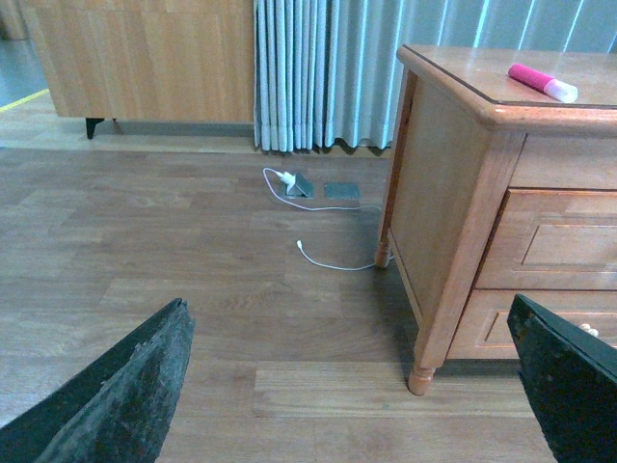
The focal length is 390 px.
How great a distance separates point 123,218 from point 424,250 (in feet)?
2.901

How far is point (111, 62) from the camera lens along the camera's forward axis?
4.726ft

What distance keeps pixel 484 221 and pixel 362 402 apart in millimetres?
390

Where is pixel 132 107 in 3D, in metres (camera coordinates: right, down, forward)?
(-0.709, -0.522, 1.542)

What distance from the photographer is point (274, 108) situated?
145.2 centimetres

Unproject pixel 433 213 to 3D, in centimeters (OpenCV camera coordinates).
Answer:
(18.7, -3.5, 57.5)

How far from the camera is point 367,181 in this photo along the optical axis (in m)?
1.396

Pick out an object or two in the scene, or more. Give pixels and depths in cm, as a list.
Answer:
- wooden floor [192,250]: 101.3 cm

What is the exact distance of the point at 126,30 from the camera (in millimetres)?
1374

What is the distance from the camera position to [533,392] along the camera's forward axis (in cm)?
8.8

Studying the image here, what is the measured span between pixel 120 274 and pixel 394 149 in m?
0.704

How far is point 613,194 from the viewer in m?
0.440

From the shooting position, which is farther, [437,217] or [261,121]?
[261,121]

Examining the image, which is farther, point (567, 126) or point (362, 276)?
point (362, 276)

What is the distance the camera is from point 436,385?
69.7 centimetres

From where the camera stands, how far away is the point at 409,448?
0.601m

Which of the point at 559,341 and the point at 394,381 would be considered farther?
the point at 394,381

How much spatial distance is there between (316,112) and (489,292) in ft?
3.729
